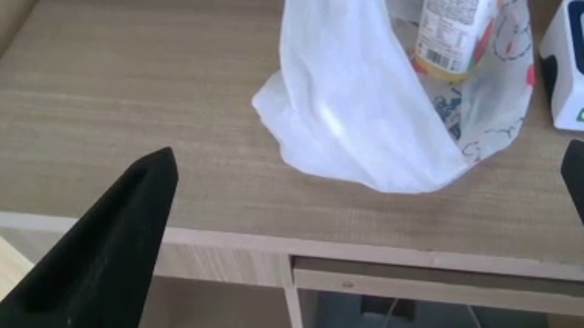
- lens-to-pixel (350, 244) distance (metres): 0.40
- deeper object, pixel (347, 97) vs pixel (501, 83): pixel (501, 83)
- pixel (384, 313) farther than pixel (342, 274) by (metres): 0.59
